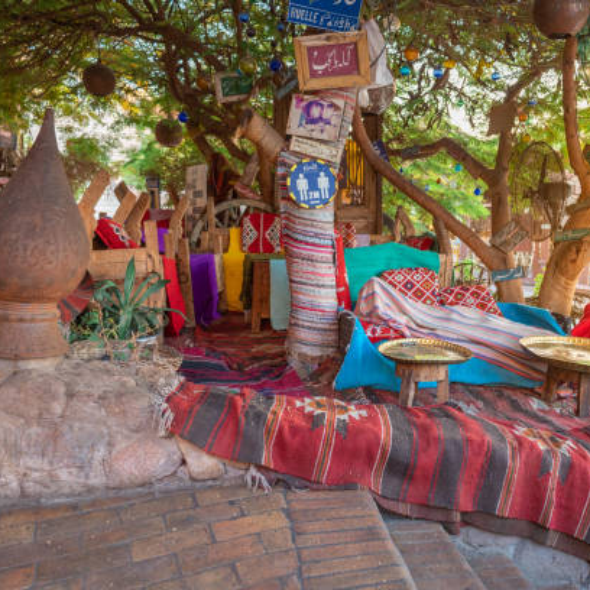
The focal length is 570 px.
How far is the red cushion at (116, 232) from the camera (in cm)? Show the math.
Opposite edges: (100, 217), (127, 248)
Actual size ≈ 29.4 cm
Size in pixels = sqrt((127 - 100)^2 + (248 - 217)^2) = 41 px
Distance = focal length * actual size / size in pixels = 570 * 29.4 / 41 = 408.7 cm
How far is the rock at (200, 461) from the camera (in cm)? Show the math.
Opposite edges: (175, 443), (225, 471)
Actual size ≈ 23.6 cm
Size in pixels = sqrt((225 - 175)^2 + (471 - 443)^2) = 57 px
Distance = focal length * actual size / size in pixels = 570 * 23.6 / 57 = 236.0 cm
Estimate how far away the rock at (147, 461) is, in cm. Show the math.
Opposite edges: (104, 467), (182, 455)
Actual size ≈ 31.4 cm
Size in pixels = sqrt((182 - 104)^2 + (467 - 455)^2) = 79 px
Distance = focal length * actual size / size in pixels = 570 * 31.4 / 79 = 226.6 cm
